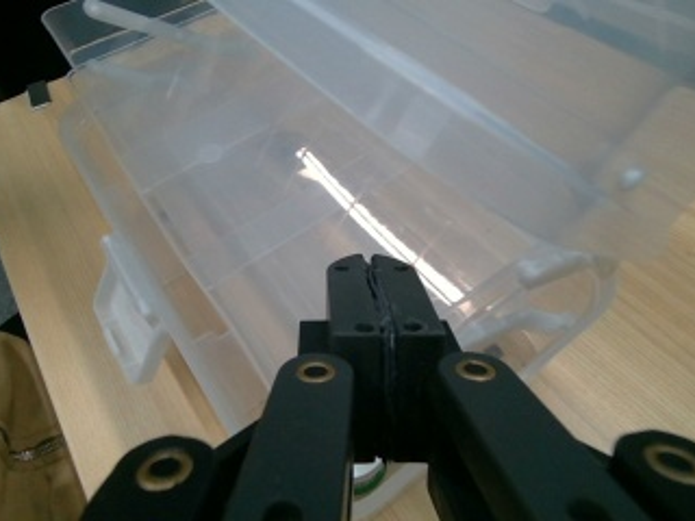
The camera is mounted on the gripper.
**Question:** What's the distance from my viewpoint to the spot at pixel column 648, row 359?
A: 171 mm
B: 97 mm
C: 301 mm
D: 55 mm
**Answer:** C

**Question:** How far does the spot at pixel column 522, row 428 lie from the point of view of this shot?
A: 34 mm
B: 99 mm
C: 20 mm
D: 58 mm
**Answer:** D

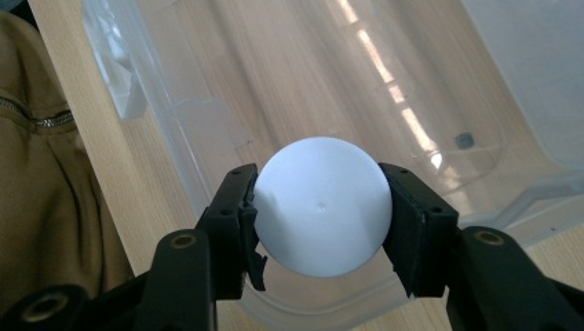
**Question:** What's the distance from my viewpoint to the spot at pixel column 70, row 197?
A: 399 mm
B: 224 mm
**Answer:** B

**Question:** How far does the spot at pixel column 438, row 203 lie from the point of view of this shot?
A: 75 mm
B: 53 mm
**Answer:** A

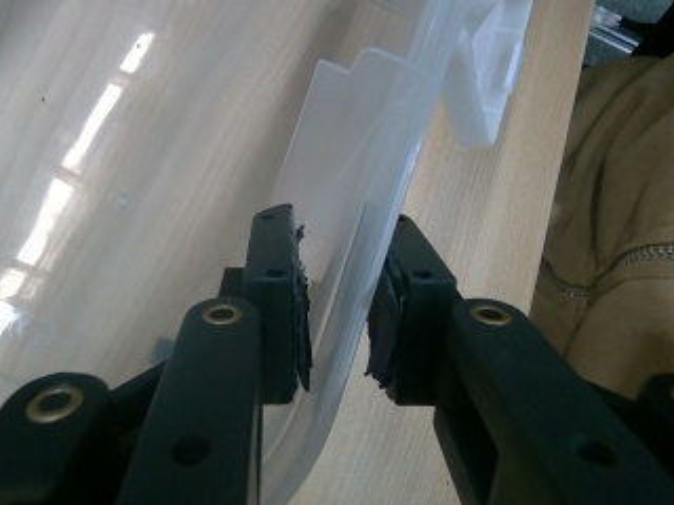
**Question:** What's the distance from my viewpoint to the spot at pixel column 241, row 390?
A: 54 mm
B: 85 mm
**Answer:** A

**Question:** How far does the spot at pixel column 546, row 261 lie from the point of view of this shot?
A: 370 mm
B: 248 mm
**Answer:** B

